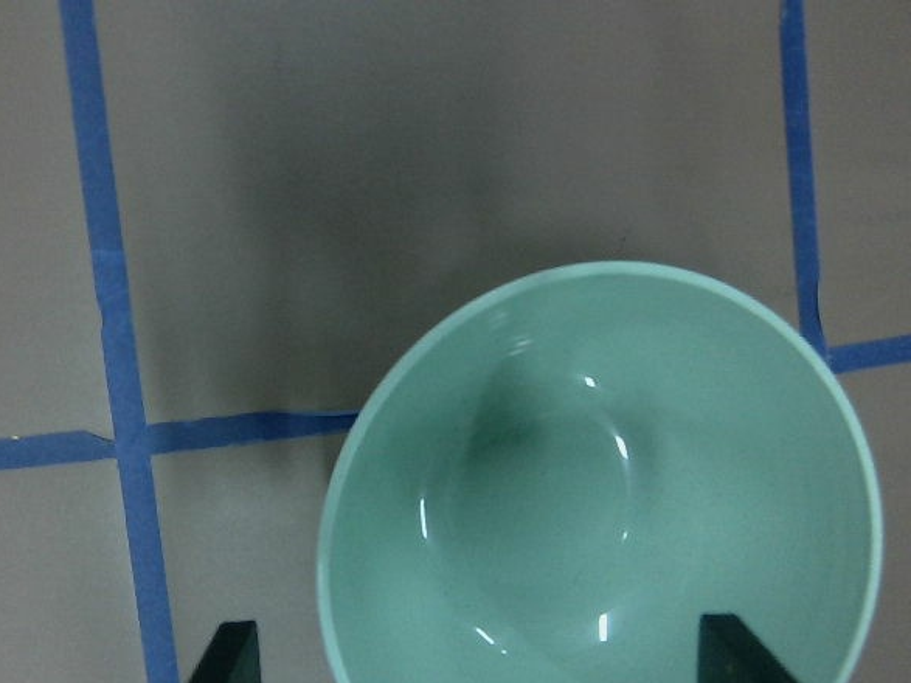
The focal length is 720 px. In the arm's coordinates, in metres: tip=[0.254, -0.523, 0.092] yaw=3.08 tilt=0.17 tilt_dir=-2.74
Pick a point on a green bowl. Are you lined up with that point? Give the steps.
Green bowl: at (612, 454)
Going straight down, the gripper lands at: (425, 545)
Gap right in the image ≈ 0.066 m
Gap up in the image ≈ 0.026 m
Image right, in the arm's axes = (cos(yaw), sin(yaw)) = (cos(3.08), sin(3.08)) = (-0.998, 0.062)
Image up, in the arm's axes = (-sin(yaw), cos(yaw)) = (-0.062, -0.998)
Move = gap right × image right + gap up × image up = 0.066 × (-0.998, 0.062) + 0.026 × (-0.062, -0.998) = (-0.067, -0.022) m
Goal = tip + move = (0.254, -0.523) + (-0.067, -0.022) = (0.187, -0.545) m
Length of the move = √((-0.067)² + (-0.022)²) = 0.071 m
Lined up (within 0.02 m)? 0.071 ≥ 0.02, so no
